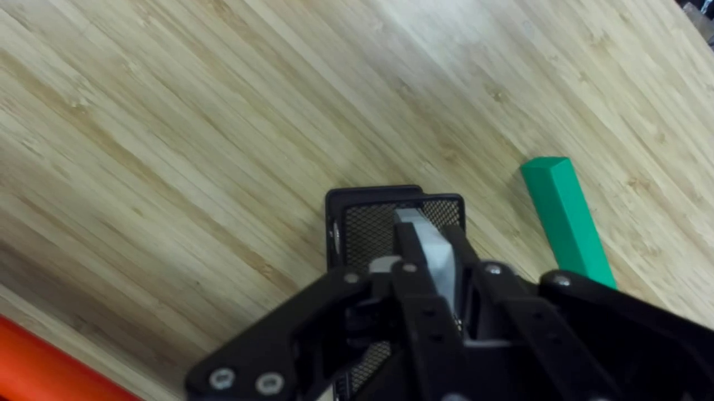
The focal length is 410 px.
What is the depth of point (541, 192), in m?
0.249
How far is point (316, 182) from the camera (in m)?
0.233
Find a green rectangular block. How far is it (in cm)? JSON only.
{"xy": [549, 171], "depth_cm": 23.3}
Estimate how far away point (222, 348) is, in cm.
9.2
